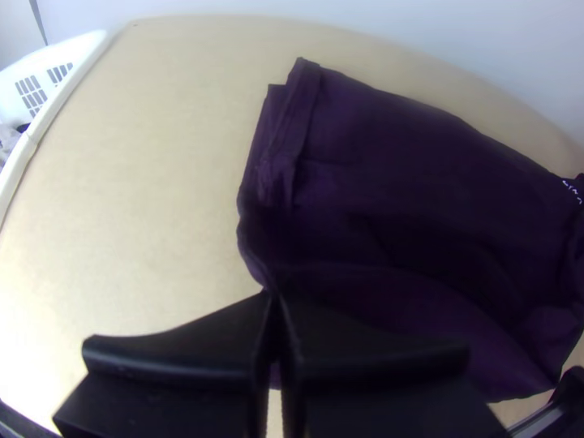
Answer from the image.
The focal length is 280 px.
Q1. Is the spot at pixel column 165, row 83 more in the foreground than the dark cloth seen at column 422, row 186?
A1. No

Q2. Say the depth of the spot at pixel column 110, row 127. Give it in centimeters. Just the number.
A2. 21.3

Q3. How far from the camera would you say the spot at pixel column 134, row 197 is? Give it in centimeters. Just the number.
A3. 18.7

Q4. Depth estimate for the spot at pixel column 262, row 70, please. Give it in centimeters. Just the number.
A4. 26.9

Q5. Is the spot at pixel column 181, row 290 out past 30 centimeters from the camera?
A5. No

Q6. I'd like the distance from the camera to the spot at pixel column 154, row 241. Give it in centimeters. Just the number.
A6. 17.5

